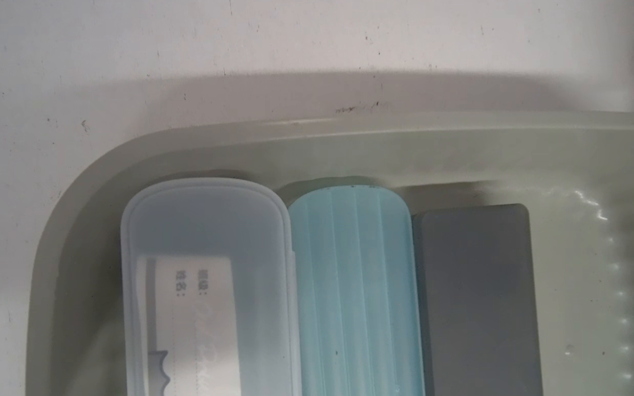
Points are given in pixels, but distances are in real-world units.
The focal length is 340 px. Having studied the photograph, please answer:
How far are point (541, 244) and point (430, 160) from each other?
0.11 meters

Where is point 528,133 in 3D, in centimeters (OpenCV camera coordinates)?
(10.1, -2.8, 18.9)

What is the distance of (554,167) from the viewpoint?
0.23 m

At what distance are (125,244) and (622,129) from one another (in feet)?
0.81

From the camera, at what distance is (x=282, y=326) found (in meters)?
0.15

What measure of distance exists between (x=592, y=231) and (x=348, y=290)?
0.607 feet

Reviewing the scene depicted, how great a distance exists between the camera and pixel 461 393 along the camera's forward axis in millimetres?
197

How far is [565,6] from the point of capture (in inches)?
11.39

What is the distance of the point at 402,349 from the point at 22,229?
21.6 cm

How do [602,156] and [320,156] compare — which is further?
[602,156]

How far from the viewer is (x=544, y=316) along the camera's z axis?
0.24 metres

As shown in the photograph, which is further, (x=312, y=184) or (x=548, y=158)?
(x=548, y=158)

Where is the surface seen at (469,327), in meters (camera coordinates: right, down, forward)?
(0.085, 0.070, 0.204)

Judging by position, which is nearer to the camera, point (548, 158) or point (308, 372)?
point (308, 372)

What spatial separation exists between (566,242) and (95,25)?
1.053ft

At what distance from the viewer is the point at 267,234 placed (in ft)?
0.53

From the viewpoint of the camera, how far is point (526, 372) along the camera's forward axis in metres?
0.21

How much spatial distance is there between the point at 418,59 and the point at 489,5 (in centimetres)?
6.7

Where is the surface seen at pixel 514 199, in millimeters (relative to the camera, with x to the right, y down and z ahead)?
(125, 3, 245)

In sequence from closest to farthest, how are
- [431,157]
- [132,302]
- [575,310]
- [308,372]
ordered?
1. [132,302]
2. [308,372]
3. [431,157]
4. [575,310]

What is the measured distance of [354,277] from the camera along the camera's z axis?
0.18 metres

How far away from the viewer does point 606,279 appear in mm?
256

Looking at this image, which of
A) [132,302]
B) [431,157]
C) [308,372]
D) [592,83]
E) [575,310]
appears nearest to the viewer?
[132,302]
